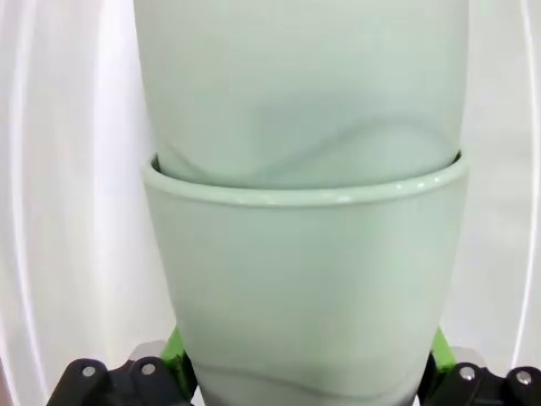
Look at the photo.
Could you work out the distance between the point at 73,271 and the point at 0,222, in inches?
3.5
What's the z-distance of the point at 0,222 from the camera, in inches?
12.9
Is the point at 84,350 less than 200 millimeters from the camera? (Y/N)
N
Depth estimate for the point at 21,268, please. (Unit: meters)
0.330
